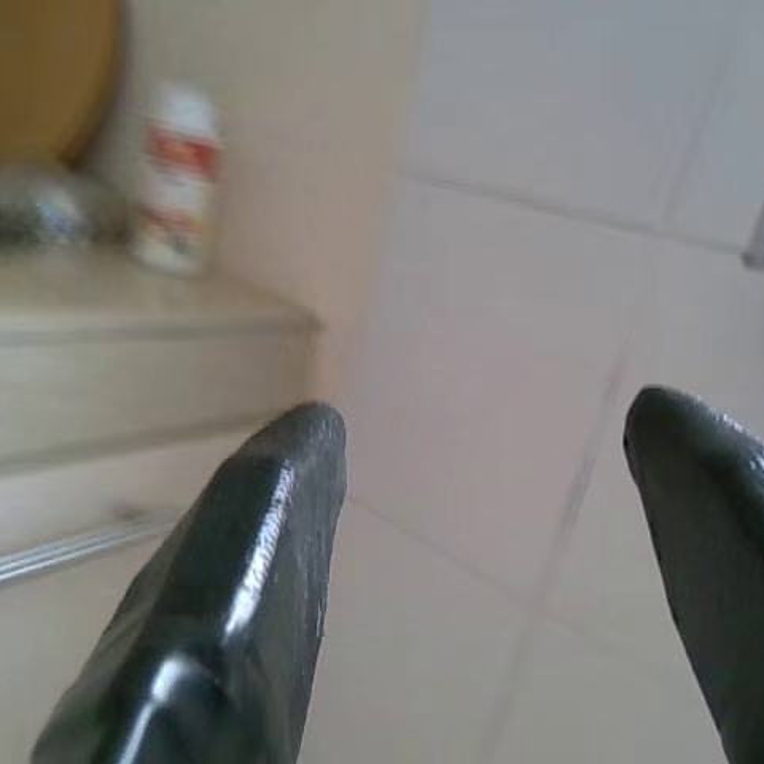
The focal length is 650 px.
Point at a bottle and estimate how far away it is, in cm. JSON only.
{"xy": [182, 142], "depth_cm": 51.8}
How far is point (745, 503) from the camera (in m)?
0.07
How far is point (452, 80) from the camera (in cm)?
46.9
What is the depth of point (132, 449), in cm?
41.8
